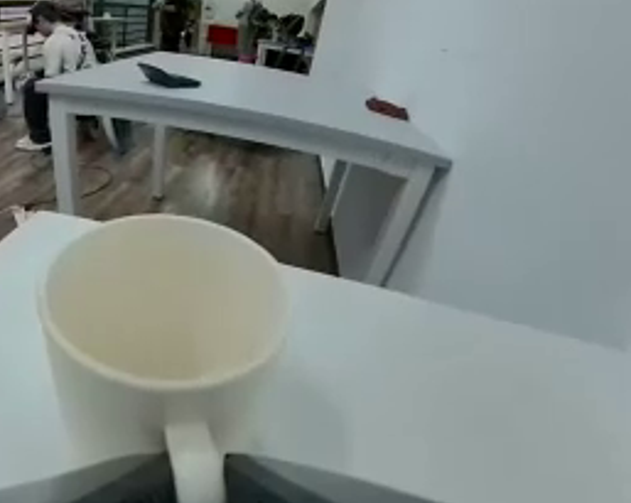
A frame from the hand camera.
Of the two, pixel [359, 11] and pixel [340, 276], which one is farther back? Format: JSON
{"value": "pixel [359, 11]"}
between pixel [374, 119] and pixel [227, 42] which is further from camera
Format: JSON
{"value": "pixel [227, 42]"}
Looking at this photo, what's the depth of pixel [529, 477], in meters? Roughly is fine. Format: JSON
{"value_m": 0.2}
